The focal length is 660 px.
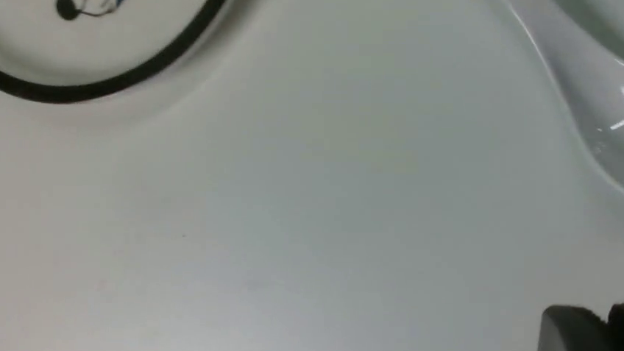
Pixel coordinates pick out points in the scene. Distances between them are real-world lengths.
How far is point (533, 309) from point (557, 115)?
7.7 centimetres

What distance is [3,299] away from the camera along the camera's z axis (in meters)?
0.341

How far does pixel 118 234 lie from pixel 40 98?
7.1 cm

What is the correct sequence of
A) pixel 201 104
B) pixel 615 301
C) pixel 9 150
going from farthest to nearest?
pixel 9 150 > pixel 201 104 > pixel 615 301

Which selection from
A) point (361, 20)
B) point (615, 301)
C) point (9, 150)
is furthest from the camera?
point (9, 150)

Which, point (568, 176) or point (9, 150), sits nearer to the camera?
point (568, 176)

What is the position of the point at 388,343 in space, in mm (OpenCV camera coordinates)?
(32, 70, 276)

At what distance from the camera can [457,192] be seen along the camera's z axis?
0.881ft

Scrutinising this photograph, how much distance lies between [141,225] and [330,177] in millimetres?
96

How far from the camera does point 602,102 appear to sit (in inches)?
9.90

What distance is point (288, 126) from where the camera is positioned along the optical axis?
0.960ft

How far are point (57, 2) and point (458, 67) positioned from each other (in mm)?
192

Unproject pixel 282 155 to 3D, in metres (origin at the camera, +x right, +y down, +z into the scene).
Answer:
(-0.013, -0.009, 0.293)

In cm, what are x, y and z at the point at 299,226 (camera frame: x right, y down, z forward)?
(-0.5, 2.2, 29.0)

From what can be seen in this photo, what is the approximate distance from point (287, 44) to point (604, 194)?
0.145 meters

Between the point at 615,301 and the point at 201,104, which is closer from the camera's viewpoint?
the point at 615,301

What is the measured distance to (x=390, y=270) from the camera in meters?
0.277

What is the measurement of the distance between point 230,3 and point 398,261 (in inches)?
5.06

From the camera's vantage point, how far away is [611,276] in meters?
0.249

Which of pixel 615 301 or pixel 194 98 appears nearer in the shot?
pixel 615 301

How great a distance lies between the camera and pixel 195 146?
1.007 feet

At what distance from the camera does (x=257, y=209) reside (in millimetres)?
297

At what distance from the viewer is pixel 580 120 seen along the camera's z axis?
25.4cm
